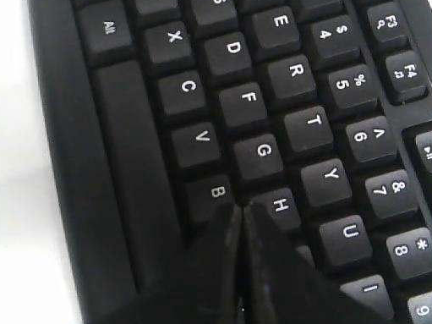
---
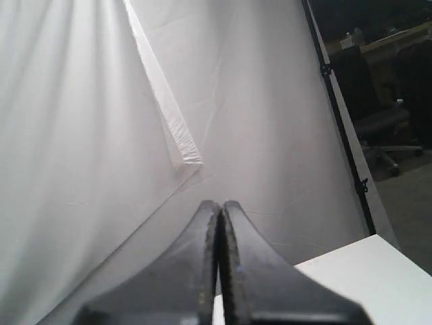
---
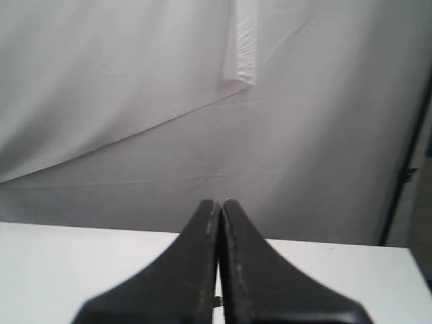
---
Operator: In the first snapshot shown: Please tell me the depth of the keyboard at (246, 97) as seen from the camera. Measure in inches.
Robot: 5.5 inches.
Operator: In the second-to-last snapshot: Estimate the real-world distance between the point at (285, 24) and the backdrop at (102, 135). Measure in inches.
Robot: 27.8 inches.
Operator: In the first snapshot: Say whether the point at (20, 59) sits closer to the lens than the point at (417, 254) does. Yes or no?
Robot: No.
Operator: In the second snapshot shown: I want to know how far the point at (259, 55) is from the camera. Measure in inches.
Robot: 44.1 inches.
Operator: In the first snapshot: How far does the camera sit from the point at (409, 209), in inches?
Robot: 5.2 inches.
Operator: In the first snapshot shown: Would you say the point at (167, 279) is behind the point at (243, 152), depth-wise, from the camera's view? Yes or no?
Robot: No.
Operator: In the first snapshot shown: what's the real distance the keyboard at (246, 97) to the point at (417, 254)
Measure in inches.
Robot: 2.9 inches.
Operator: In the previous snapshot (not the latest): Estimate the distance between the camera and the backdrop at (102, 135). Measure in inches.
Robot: 42.8 inches.
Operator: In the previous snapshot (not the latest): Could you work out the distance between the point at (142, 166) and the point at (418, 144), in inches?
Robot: 115.8 inches.
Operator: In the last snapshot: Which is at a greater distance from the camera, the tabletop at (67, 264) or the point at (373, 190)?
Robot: The point at (373, 190).
